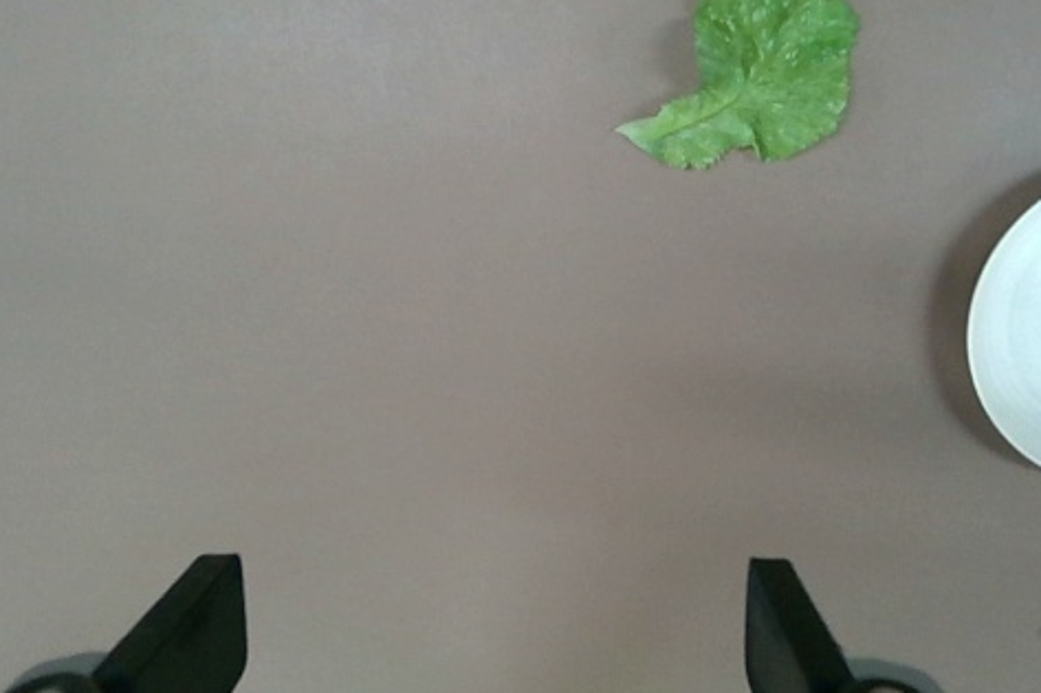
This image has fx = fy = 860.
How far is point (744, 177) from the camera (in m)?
0.591
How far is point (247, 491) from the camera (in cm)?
66.8
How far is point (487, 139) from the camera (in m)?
0.604
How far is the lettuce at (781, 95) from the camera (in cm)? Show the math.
True span ≈ 11.2 cm
Edge pixels: (695, 44), (837, 128)
Apparent span = √((837 - 695)² + (128 - 44)²) = 165 px
Distance from the camera = focal length · true span / apparent span = 860 · 11.2 / 165 = 58.4 cm
